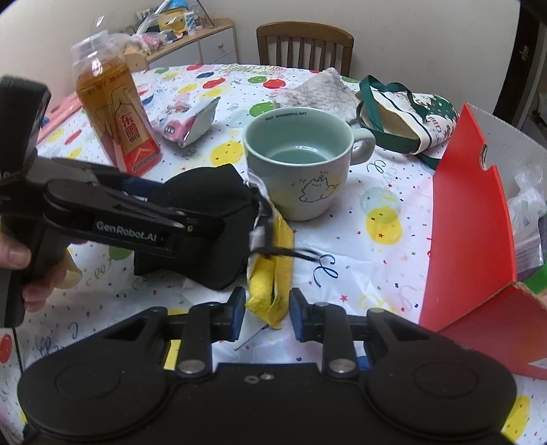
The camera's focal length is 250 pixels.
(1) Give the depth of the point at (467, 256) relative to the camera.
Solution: about 123 millimetres
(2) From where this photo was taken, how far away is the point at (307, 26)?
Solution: about 800 millimetres
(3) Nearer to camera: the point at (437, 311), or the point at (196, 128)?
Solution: the point at (437, 311)
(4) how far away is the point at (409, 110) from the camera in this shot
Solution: about 278 millimetres
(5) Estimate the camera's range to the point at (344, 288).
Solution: about 187 millimetres
